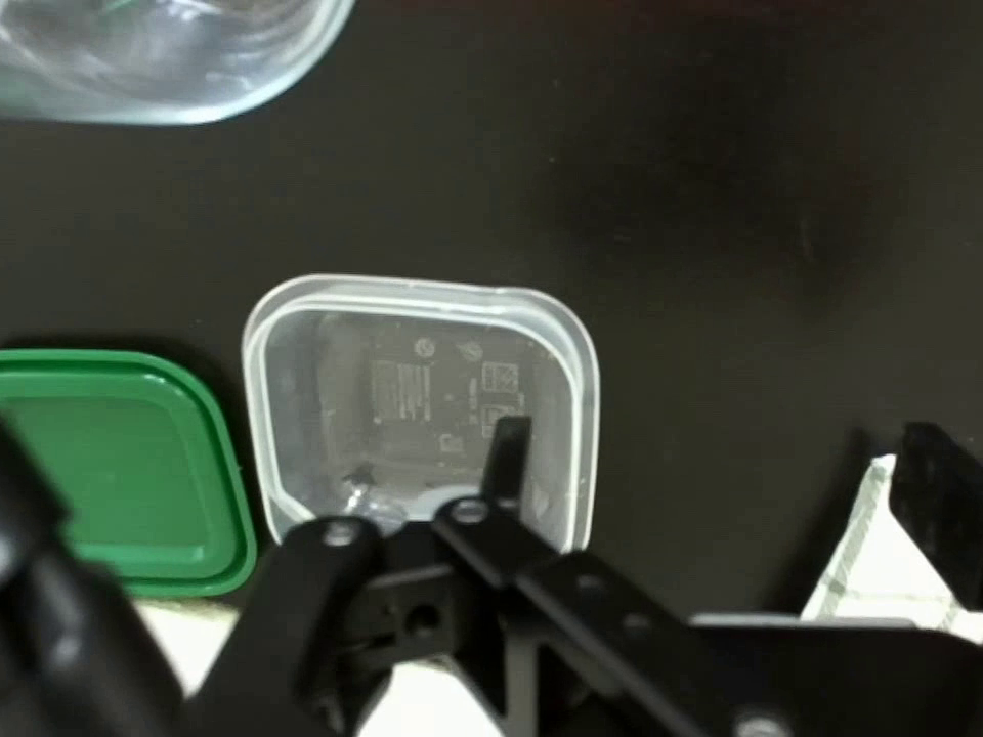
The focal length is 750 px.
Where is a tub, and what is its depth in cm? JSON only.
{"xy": [412, 380], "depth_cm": 21.6}
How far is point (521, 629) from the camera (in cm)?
9.5
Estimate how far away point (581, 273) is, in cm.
20.1
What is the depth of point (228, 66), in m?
0.179
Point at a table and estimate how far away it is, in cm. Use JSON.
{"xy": [729, 276], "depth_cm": 19.6}
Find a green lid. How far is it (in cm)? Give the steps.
Location: (105, 472)
Endpoints: (39, 348), (241, 586)
Size in pixels = √((241 - 39)² + (586 - 348)²) = 312 px
Real size ≈ 9.6 cm
Depth = focal length · real size / size in pixels = 750 · 9.6 / 312 = 23.1 cm
